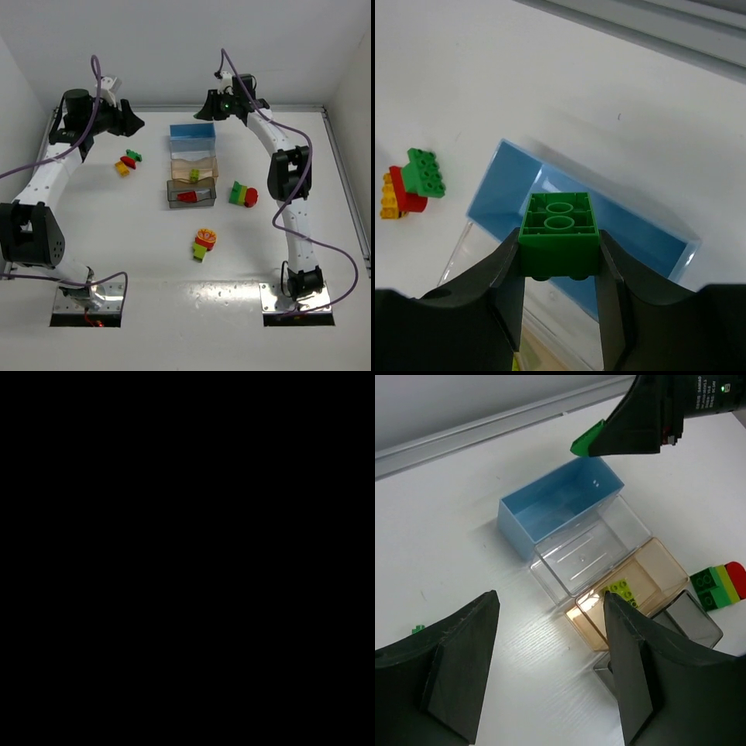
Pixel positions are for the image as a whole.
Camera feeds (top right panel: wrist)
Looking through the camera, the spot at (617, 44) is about 29.3 cm away.
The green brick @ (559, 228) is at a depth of 12.3 cm.
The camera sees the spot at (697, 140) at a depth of 24.7 cm.
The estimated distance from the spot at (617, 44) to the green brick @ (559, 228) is 23.6 cm.
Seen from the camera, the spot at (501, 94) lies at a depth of 35.6 cm.
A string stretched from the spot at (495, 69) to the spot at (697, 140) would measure 24.8 cm.
